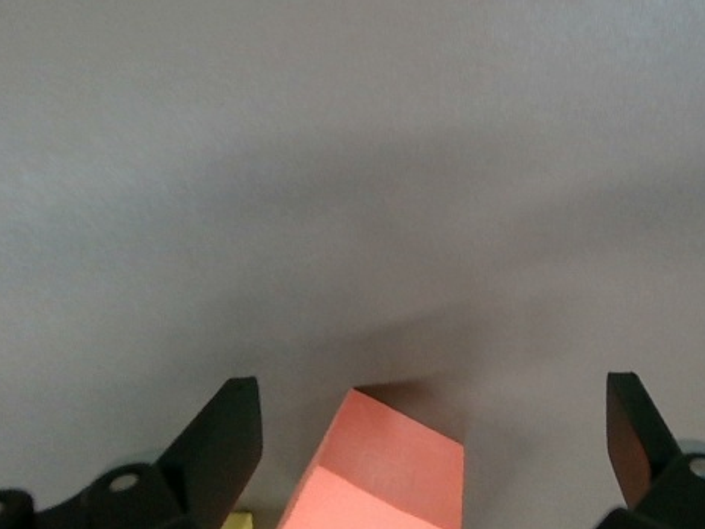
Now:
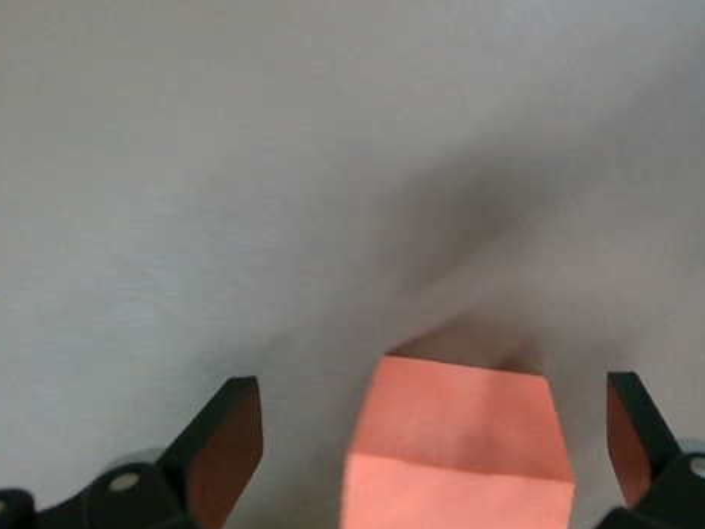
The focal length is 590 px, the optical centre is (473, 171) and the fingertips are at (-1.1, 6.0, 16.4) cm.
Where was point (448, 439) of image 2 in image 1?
[385, 476]
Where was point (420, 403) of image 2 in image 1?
[371, 439]
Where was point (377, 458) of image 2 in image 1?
[335, 476]
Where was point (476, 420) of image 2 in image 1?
[407, 465]
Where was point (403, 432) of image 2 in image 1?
[355, 459]
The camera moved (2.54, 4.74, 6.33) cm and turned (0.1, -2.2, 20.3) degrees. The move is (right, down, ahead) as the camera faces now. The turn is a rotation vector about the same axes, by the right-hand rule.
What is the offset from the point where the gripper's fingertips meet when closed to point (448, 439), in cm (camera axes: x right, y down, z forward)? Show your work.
Match in image 1: (385, 476)
Lens distortion: small
Corrected for the turn = (385, 476) rotated by (-0.1, 2.2, -20.3) degrees = (519, 484)
Parallax in x = 519 - 448 = 71 px
Pixels from centre = 519 - 473 = 46 px
Depth = (focal length × move right - pixels from centre × move ahead) / parallax = (590 × 2.54 - 46 × 6.33) / 71 = (1498.6 - 291.18) / 71 = 1207.42 / 71 = 17.0 cm
Right of the camera = (x - centre x) × depth / focal length = (448 - 473) × 17.0 / 590 = -0.7 cm
Down from the camera = (y - centre y) × depth / focal length = (439 - 171) × 17.0 / 590 = 7.7 cm
From the fingertips = (right, down, depth) - fingertips = (-0.7, 7.7, 17.0) - (-1.1, 6.0, 16.4) = (0.4, 1.7, 0.6) cm
Would closing now pinch that exact spot? no
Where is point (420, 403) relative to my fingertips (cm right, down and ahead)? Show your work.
Match in image 1: (371, 439)
Lens distortion: small
Corrected for the turn = (371, 439) rotated by (-0.1, 2.2, -20.3) degrees = (493, 454)
Parallax in x = 493 - 420 = 73 px
Pixels from centre = 493 - 473 = 20 px
Depth = (focal length × move right - pixels from centre × move ahead) / parallax = (590 × 2.54 - 20 × 6.33) / 73 = (1498.6 - 126.6) / 73 = 1372 / 73 = 18.8 cm
Right of the camera = (x - centre x) × depth / focal length = (420 - 473) × 18.8 / 590 = -1.7 cm
Down from the camera = (y - centre y) × depth / focal length = (403 - 171) × 18.8 / 590 = 7.4 cm
From the fingertips = (right, down, depth) - fingertips = (-1.7, 7.4, 18.8) - (-1.1, 6.0, 16.4) = (-0.6, 1.4, 2.4) cm
Would closing now pinch that exact spot? no
